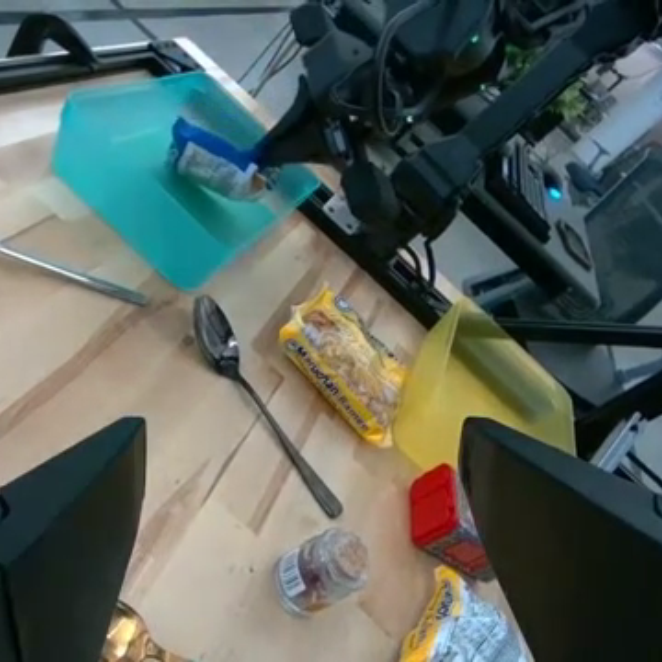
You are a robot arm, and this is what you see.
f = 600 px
Reading across the image the way English is read, which one comes earlier, the yellow ramen pack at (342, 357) or the packet at (464, 633)?
(A) the packet
(B) the yellow ramen pack
B

If image x increased to the left instead, would the x of the yellow ramen pack minus the x of the packet at (464, 633) be negative or positive?
(A) negative
(B) positive
B

Rotating the picture 90 degrees counterclockwise, which would sit farther left, the packet at (464, 633) or the yellow ramen pack?
(A) the yellow ramen pack
(B) the packet
A

